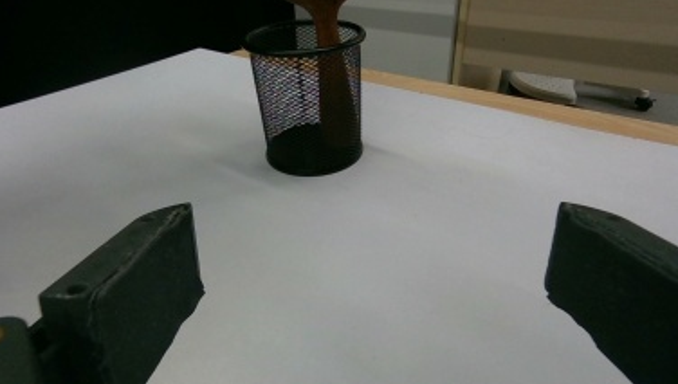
Euclidean distance the surface at 284,38 to the surface at 174,186	145 millimeters.
range to the surface at 284,38	311 millimeters.
camera range to the surface at 675,2	1032 millimeters.
additional distance the surface at 608,53 beyond the surface at 265,175	864 millimeters.
camera range to the surface at 516,316	193 millimeters.
sensor-to-surface at 174,186 distance	306 millimeters.
the surface at 265,175 distance from the surface at 516,316	203 millimeters.
the surface at 42,175 depth estimate	330 millimeters.
